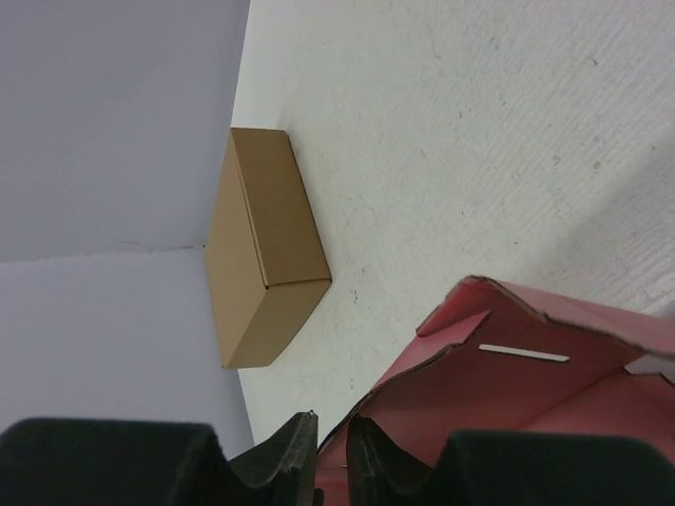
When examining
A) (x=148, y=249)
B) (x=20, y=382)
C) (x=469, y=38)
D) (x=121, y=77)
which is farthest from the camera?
(x=148, y=249)

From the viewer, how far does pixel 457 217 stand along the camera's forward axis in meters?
0.22

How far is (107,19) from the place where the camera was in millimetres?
456

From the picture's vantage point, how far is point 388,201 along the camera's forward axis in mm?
279

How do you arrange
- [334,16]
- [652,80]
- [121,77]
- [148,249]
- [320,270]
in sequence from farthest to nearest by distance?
[148,249] → [121,77] → [320,270] → [334,16] → [652,80]

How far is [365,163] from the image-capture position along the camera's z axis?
299 mm

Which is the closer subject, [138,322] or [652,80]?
[652,80]

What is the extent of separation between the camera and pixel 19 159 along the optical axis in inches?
22.21

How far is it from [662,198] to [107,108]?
0.60 metres

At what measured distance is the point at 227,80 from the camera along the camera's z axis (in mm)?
559

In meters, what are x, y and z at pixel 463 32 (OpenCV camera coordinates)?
(0.062, -0.106, 0.198)

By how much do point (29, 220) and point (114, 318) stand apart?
21.3 cm

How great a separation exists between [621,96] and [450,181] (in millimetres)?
91

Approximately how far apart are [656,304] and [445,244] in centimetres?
10.8

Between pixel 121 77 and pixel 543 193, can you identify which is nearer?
pixel 543 193

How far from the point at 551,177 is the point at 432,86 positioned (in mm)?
87

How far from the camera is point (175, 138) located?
0.61 m

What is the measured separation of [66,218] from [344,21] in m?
0.60

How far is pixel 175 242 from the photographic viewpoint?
31.77 inches

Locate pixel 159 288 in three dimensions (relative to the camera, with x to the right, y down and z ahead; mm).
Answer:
(-337, 71, 795)

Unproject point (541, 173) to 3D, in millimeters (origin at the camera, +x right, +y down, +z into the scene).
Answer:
(86, -33, 172)

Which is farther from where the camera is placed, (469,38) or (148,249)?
(148,249)

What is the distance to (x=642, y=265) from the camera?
142 mm
